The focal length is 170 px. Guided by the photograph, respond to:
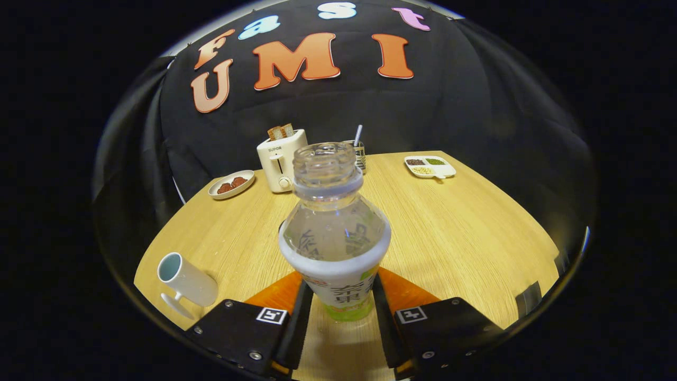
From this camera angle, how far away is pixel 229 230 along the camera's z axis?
327 mm

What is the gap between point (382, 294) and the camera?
0.097 metres

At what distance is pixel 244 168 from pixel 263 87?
0.432 m

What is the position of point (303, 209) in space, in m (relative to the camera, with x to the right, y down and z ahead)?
(-0.020, 0.007, 0.085)

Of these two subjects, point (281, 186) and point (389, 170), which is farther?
point (389, 170)

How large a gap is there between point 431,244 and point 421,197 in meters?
0.147

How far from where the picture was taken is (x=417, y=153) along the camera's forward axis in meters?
0.622

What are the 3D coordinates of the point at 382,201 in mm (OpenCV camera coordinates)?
(82, 11, 354)

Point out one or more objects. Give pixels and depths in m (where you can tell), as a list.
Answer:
- small plate (231, 184): 0.548 m
- wire holder (360, 154)
- white cup (186, 283)
- table (465, 238): 0.228 m
- white divided dish (429, 166): 0.457 m
- bottle (339, 233): 0.079 m

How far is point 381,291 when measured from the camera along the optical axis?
0.332ft

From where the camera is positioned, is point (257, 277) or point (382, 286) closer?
point (382, 286)

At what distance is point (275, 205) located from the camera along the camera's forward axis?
40.0cm

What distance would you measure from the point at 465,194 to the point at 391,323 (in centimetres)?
38.6

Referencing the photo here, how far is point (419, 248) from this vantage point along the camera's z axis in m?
0.234

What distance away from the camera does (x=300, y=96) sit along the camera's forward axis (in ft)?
1.728

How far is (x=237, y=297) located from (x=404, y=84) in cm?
81.4

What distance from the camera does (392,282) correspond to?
0.110 m

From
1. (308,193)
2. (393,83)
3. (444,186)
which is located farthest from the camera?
(393,83)
